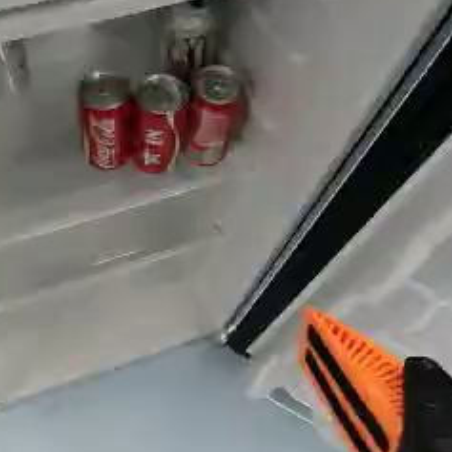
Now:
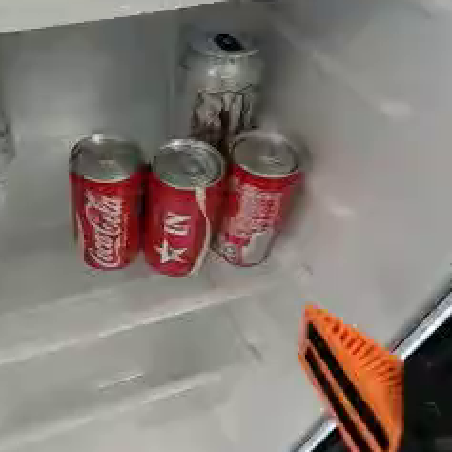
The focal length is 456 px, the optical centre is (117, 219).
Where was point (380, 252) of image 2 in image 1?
[291, 155]
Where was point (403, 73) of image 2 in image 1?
[303, 34]
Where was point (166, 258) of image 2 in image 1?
[148, 161]
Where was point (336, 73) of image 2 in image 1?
[267, 27]
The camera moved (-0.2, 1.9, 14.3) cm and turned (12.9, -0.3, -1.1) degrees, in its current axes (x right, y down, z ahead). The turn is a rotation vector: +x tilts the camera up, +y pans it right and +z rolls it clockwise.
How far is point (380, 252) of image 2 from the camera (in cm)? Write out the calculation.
Same point in image 1: (291, 155)
Lens distortion: small
Without the rotation = (291, 155) rotated by (-12.9, 0.3, 1.1) degrees = (293, 262)
Shift in x = 293 - 380 = -87 px
Pixels from centre = 293 - 117 = 176 px
Depth = (focal length · move right - pixels from centre · move ahead) / shift = (456 · (-0.2) - 176 · 14.3) / (-87) = (-91.2 - 2516.8) / (-87) = -2608 / (-87) = 30.0 cm
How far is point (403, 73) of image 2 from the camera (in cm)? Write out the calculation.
Same point in image 1: (303, 34)
Lens distortion: small
Without the rotation = (303, 34) rotated by (-12.9, 0.3, 1.1) degrees = (297, 148)
Shift in x = 297 - 403 = -106 px
Pixels from centre = 297 - 117 = 180 px
Depth = (focal length · move right - pixels from centre · move ahead) / shift = (456 · (-0.2) - 180 · 14.3) / (-106) = (-91.2 - 2574) / (-106) = -2665.2 / (-106) = 25.1 cm
